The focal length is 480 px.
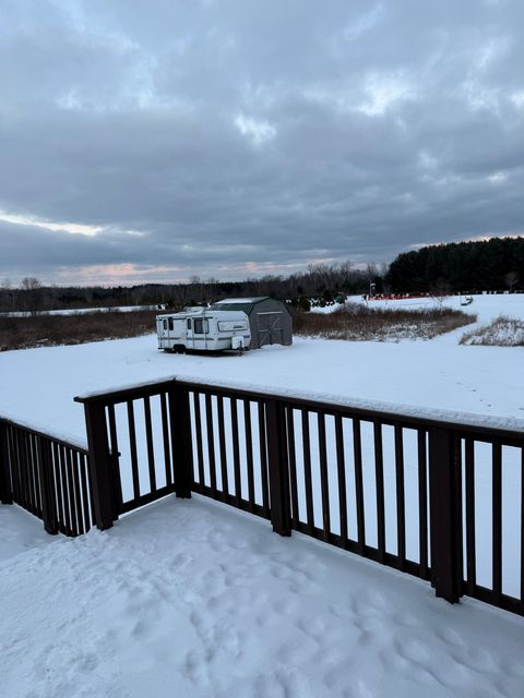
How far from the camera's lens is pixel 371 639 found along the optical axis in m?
2.09

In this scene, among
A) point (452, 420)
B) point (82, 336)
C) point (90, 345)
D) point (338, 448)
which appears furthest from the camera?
point (82, 336)

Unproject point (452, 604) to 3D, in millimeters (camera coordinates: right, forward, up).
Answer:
(915, 2301, -1230)

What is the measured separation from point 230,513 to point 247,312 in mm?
15771

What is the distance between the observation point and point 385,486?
5.05m

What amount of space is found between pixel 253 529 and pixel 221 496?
1.50 feet

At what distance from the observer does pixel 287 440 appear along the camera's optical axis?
3.04 metres

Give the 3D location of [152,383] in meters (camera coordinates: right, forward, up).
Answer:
(-0.79, 3.44, -0.25)

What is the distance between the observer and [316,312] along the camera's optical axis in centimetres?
3406

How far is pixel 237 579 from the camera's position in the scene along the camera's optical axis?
2.60 metres

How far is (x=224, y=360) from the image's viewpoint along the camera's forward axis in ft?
52.7

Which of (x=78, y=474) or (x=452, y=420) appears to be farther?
(x=78, y=474)

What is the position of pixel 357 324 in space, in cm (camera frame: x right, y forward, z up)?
(514, 2578, 132)

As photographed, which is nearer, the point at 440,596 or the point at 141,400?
the point at 440,596

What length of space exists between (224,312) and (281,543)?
15.5 m

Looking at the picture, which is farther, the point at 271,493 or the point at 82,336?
the point at 82,336

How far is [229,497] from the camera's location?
346cm

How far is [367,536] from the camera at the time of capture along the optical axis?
3875 millimetres

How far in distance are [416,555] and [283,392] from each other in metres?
1.66

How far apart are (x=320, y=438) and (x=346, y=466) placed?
9.91ft

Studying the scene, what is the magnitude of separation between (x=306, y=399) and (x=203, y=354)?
15780 millimetres

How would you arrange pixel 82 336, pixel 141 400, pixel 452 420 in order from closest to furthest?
pixel 452 420
pixel 141 400
pixel 82 336

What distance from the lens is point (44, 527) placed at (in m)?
4.46
